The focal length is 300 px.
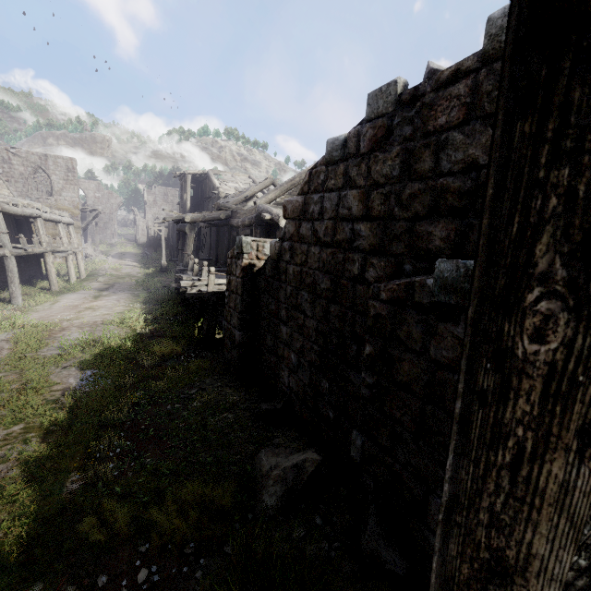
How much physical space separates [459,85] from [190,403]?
22.1 ft

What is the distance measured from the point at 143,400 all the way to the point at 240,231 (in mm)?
9769

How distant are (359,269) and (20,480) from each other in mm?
5297

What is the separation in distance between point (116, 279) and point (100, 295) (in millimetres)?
8222

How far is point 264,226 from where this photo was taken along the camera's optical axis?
12227mm

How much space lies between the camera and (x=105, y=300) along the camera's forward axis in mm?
15922

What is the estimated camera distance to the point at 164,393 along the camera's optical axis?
6.65m

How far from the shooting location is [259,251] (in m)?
7.13

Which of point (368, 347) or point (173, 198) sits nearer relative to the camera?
point (368, 347)

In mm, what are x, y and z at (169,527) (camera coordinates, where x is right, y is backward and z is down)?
(-1510, -3541, 2783)

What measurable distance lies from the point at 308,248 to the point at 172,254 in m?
41.4

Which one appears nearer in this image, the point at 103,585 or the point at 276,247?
the point at 103,585

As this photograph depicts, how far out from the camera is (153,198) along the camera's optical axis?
187 feet

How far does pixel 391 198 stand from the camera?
11.5ft

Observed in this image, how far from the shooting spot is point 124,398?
21.0 feet

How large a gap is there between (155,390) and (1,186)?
22167 mm

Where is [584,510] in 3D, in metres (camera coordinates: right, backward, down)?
(0.51, -0.52, 0.38)

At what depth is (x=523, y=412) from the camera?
1.95 ft

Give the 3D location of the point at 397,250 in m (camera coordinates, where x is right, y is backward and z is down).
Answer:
(1.20, -3.46, -0.52)

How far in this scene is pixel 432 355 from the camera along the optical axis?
282 cm

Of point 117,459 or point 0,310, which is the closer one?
point 117,459

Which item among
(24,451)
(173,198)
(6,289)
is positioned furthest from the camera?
(173,198)

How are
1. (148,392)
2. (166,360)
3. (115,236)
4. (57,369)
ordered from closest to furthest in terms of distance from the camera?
1. (148,392)
2. (57,369)
3. (166,360)
4. (115,236)
